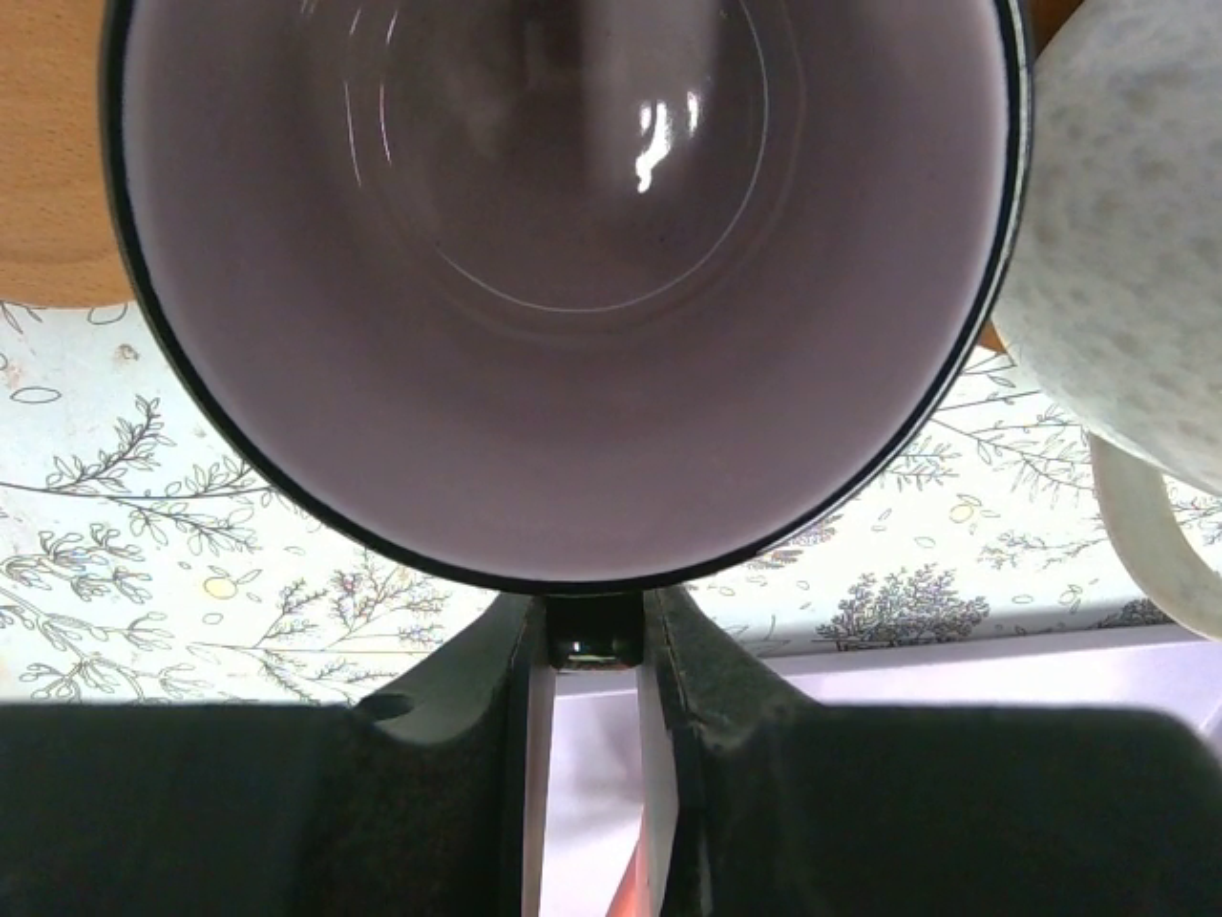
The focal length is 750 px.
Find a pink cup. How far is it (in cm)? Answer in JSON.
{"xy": [566, 295], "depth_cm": 15.1}
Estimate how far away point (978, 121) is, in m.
0.074
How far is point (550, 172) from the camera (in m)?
0.145
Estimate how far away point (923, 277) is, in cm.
8.7
